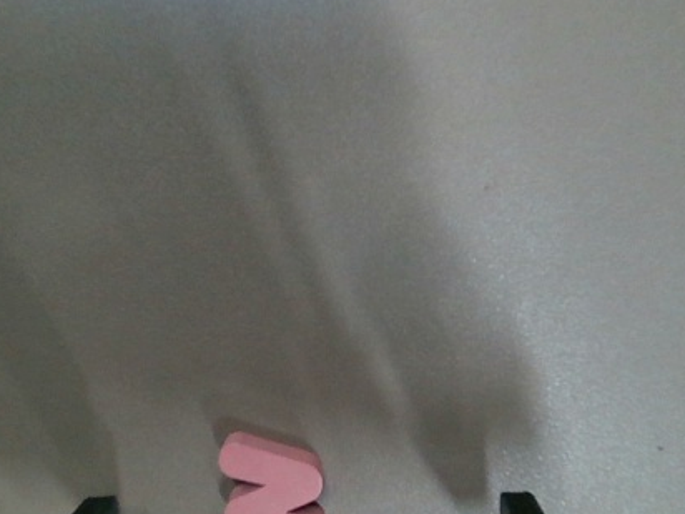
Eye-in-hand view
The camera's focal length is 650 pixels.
**Question:** Where along the depth axis is pixel (670, 145), counting from the camera? Tell me briefly.
**Answer:** Roughly 15.2 cm from the viewpoint.

**Question:** Does the gap between the lens and pixel (509, 79) exceed 9.7 cm?
**Answer:** Yes.

**Question:** Range to pixel (173, 388)? Tell me briefly.
**Answer:** It's about 15.7 cm away.

**Question:** Depth to pixel (569, 65), please. Tell me briefly.
**Answer:** It's about 15.0 cm away.

**Question:** For the log: distance between pixel (509, 79) and pixel (449, 253)? Tell me briefly.
**Answer:** 4.3 cm

**Question:** Is pixel (581, 443) less than 9 cm away from where the picture was taken?
**Answer:** No.

